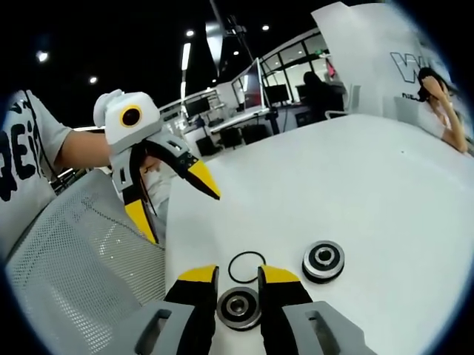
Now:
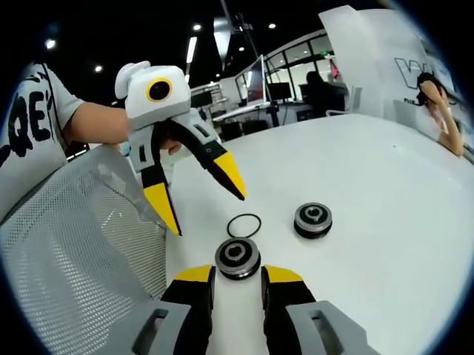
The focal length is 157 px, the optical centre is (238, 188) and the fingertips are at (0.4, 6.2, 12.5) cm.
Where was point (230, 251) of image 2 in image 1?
[232, 305]
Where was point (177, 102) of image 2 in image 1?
[148, 124]
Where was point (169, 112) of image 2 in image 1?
[143, 133]
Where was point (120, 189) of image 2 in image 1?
[114, 216]
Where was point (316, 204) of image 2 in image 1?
[327, 243]
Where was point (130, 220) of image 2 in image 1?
[129, 245]
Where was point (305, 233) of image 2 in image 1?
[315, 279]
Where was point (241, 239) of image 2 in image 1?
[244, 288]
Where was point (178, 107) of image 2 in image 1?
[150, 128]
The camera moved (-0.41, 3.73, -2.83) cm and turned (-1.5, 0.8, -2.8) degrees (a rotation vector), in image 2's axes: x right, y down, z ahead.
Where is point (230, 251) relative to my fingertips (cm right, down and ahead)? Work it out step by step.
Same point in image 1: (232, 305)
Lens distortion: too large to triangulate
Depth by eye: about 13.8 cm
Right of the camera: about -0.7 cm
Down from the camera: about 5.9 cm
Offset = (right, down, depth) - fingertips = (-0.7, 5.9, 13.8) - (0.4, 6.2, 12.5) = (-1.1, -0.3, 1.3) cm
Would the fingertips close on that exact spot? maybe
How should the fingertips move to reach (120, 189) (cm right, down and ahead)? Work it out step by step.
Same point in image 1: (114, 216)
Lens distortion: too large to triangulate
Depth by eye: about 20.3 cm
Right of the camera: about -19.2 cm
Down from the camera: about 0.2 cm
Offset = (right, down, depth) - fingertips = (-19.2, 0.2, 20.3) - (0.4, 6.2, 12.5) = (-19.6, -6.0, 7.8) cm
Would the fingertips close on that exact spot? no
